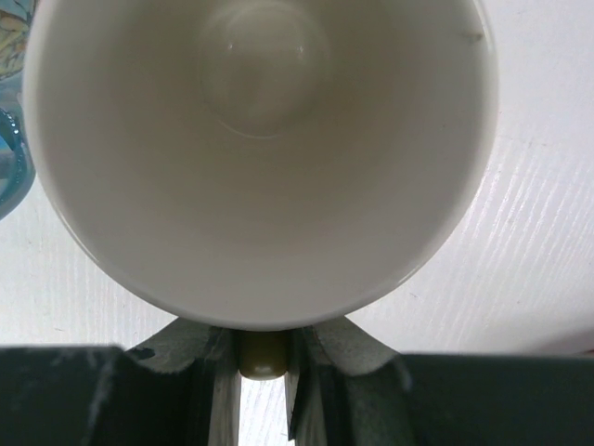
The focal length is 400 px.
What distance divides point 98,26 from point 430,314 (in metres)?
0.19

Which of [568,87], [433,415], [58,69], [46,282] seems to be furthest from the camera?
[46,282]

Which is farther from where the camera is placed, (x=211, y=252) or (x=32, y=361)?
(x=211, y=252)

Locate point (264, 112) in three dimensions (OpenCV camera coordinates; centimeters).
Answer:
(-1.3, -4.1, 14.8)

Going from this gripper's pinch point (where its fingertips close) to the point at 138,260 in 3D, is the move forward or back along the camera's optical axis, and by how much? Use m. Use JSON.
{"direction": "back", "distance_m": 0.075}

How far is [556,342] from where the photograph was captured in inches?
8.40

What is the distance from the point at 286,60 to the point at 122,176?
0.275ft

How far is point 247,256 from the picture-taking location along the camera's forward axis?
0.08m

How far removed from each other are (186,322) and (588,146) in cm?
18.2

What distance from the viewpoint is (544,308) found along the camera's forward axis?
0.675 ft

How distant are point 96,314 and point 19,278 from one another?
0.04 m

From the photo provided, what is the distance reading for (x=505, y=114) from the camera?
0.17 metres

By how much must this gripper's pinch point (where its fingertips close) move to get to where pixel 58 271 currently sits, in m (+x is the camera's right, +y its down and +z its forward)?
(-0.106, 0.007, 0.042)

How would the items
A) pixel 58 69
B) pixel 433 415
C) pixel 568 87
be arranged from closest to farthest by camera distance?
pixel 433 415
pixel 58 69
pixel 568 87

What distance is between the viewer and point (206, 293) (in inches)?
2.98

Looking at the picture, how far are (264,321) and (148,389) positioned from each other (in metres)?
0.04

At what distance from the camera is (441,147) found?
3.26 inches

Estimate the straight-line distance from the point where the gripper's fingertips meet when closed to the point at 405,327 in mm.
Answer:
98

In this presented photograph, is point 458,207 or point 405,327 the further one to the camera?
point 405,327

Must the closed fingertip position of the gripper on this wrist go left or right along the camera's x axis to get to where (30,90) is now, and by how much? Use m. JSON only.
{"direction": "left", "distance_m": 0.033}

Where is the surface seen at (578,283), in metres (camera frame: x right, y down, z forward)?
(0.134, 0.029, 0.201)

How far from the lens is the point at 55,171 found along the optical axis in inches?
2.79

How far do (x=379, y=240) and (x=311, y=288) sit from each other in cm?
1.7

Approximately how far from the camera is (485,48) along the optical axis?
0.07 m

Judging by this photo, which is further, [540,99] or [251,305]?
[540,99]

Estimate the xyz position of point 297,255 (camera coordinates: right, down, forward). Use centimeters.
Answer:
(0.0, 0.7, 8.3)

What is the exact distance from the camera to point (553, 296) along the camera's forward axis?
203 millimetres
